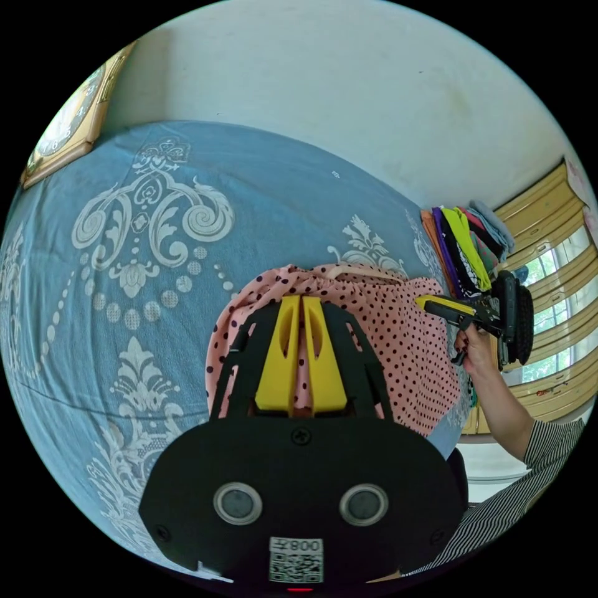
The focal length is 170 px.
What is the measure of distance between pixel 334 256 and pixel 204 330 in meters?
0.279

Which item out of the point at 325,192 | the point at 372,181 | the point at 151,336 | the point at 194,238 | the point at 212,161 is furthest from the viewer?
the point at 372,181

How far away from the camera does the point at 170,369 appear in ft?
0.562

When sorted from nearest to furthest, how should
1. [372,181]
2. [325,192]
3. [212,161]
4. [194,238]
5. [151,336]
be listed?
1. [151,336]
2. [194,238]
3. [212,161]
4. [325,192]
5. [372,181]

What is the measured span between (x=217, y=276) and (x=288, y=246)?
0.136 meters

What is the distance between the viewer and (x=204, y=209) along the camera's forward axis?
0.821 feet

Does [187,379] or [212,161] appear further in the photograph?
[212,161]

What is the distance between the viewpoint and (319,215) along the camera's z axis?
0.378 meters

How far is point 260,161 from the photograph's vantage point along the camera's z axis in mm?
345

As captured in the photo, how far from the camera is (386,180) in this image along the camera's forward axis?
2.425 ft

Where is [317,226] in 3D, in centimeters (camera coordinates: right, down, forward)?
(3.4, -17.0, 36.1)

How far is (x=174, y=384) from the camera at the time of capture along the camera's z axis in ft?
0.552

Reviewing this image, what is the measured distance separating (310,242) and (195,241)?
0.212 m

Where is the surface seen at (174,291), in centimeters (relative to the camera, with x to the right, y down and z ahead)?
(-17.3, -1.8, 20.0)

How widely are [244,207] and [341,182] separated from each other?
0.373 metres

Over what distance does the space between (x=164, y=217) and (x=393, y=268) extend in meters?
0.558

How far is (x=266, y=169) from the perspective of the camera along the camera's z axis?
343 mm

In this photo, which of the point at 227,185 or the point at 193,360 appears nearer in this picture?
the point at 193,360

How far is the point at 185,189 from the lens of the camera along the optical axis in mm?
240

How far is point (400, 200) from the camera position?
754 millimetres

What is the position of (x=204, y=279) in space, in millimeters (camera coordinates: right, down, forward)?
(-139, -35, 224)

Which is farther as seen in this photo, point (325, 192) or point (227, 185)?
point (325, 192)

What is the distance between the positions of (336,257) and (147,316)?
13.74 inches
